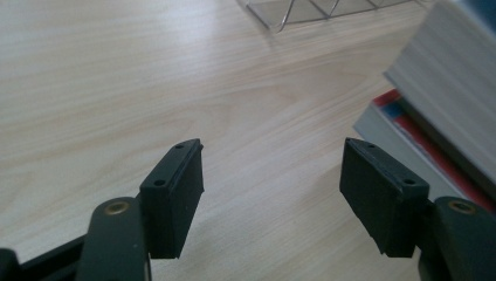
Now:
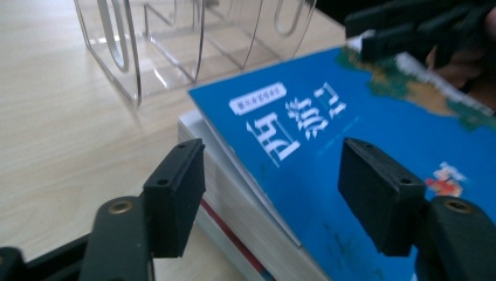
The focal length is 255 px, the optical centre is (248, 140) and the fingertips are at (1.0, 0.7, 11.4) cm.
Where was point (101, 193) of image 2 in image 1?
[248, 115]
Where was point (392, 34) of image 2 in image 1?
out of view
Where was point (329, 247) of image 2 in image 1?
out of view
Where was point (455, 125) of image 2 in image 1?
out of view
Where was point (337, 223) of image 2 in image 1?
out of view
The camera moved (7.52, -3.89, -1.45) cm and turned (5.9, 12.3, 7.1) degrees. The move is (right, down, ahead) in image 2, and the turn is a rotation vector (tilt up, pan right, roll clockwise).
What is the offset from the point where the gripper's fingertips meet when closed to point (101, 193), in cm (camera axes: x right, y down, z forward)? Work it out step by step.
Same point in image 1: (248, 115)
Lens distortion: small
Without the rotation = (248, 115) rotated by (-5.9, -12.3, -7.1) degrees = (191, 145)
Disparity in x = 191 - 101 = 90 px
Pixels from centre = 191 - 248 = -57 px
Depth = (focal length · move right - pixels from centre · move ahead) / disparity = (255 · 7.52 - (-57) · (-1.45)) / 90 = (1917.6 - 82.65) / 90 = 1834.95 / 90 = 20.4 cm
Right of the camera ≈ -11.9 cm
Down from the camera ≈ 4.3 cm
From the fingertips = (right, down, depth) - fingertips = (-11.9, 4.3, 20.4) - (1.0, 0.7, 11.4) = (-12.9, 3.6, 9.0) cm
Between the fingers? no
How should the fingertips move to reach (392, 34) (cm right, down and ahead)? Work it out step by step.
Same point in image 1: out of view, so can't triangulate
Estimated depth ≈ 21.3 cm
Right of the camera ≈ 12.2 cm
Down from the camera ≈ -9.0 cm
From the fingertips = (right, down, depth) - fingertips = (12.2, -9.0, 21.3) - (1.0, 0.7, 11.4) = (11.2, -9.7, 9.9) cm
Between the fingers? no
